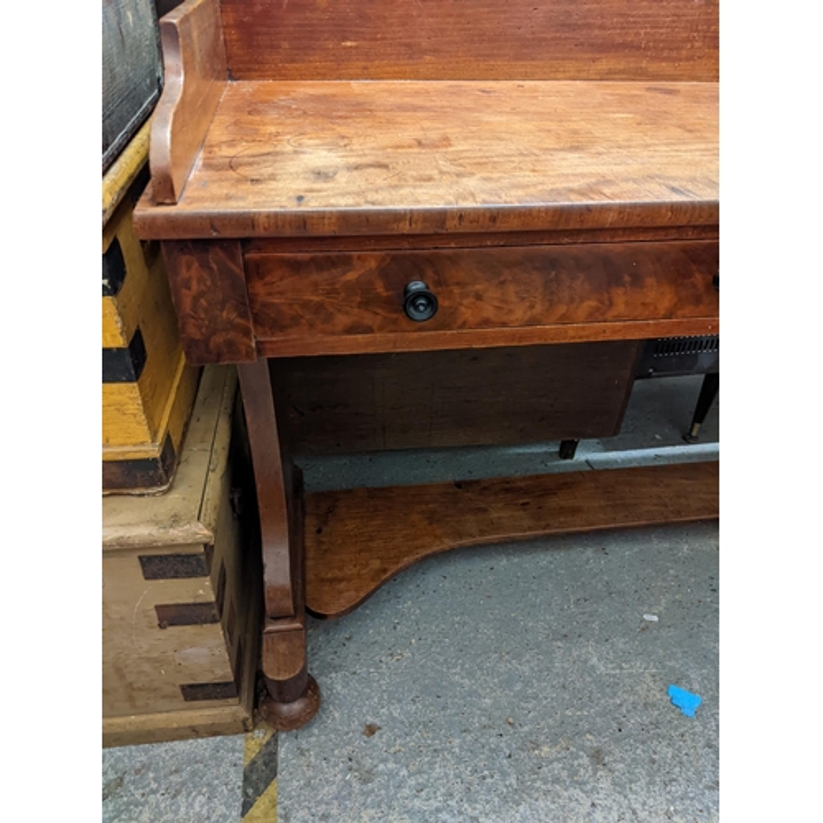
From where the picture was taken, the wooden crate @ 185,588 is about 1.3 meters away.
Of the two, the drawer front and the bun foot, the farther is the bun foot.
The drawer front @ 483,290 and the wooden crate @ 185,588 sit about 0.6 meters from each other.
When the table leg @ 280,558 and the spot at 614,591 are compared by distance to the camera, the closer is the table leg @ 280,558.
Measured point to point, the table leg @ 280,558 and the bun foot @ 292,710 are 0.2 meters apart.
The distance from the camera to the spot at 185,585 is 1.3 meters.
From the spot at 616,685 to the spot at 167,706 it is 0.7 meters.
The spot at 167,706 lies at roughly 1.4 meters from the camera.
